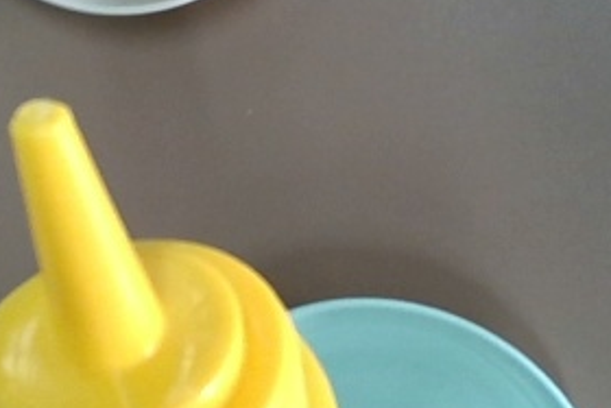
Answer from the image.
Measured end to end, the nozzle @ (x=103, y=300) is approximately 31 mm.
